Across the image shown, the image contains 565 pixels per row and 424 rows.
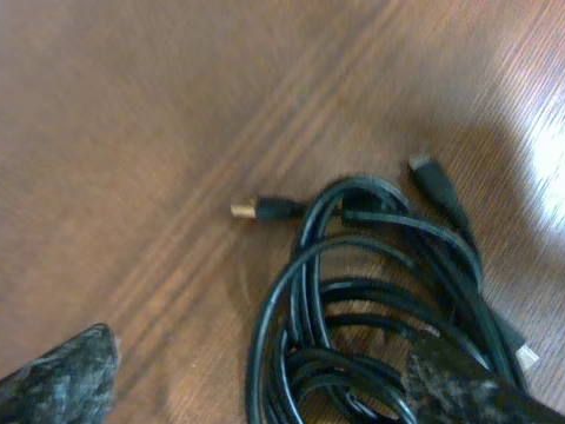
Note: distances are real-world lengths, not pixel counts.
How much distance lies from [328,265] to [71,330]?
5.44 inches

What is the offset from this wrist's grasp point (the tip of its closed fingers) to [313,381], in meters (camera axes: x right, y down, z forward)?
(0.018, 0.043, 0.078)

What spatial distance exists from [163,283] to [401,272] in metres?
0.126

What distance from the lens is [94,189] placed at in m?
0.210

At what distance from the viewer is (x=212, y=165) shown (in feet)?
0.703

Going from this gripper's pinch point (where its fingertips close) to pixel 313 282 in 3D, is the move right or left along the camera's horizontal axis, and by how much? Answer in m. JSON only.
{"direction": "right", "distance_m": 0.019}

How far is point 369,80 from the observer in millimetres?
228

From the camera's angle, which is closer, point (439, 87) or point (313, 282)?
point (313, 282)

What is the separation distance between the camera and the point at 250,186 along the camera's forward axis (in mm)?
212

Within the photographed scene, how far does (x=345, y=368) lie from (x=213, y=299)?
74 millimetres

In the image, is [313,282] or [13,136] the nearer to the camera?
[313,282]

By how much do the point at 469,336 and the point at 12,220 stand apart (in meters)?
0.245

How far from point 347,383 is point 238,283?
0.235 feet

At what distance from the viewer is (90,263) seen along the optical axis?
0.200 metres

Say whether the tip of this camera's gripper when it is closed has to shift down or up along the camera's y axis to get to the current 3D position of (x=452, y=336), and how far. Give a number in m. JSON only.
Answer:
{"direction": "down", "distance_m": 0.021}

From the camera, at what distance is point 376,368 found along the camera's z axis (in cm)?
17.6

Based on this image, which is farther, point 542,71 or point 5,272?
point 542,71

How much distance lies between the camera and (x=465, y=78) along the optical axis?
23.0cm

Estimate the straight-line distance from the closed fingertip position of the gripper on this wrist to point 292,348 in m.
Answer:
0.090

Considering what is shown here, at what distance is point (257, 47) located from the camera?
23.2 cm

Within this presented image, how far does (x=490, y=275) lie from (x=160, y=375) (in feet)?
0.583

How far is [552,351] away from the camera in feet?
0.642

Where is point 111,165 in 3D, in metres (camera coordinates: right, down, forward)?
(-0.097, -0.026, 0.213)

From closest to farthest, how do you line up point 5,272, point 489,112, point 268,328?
point 268,328 < point 5,272 < point 489,112

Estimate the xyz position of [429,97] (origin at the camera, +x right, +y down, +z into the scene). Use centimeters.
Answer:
(8.6, -6.7, 22.6)

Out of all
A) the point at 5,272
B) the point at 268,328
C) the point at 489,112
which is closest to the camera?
the point at 268,328

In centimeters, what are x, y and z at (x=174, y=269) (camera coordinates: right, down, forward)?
(-5.7, 3.0, 20.1)
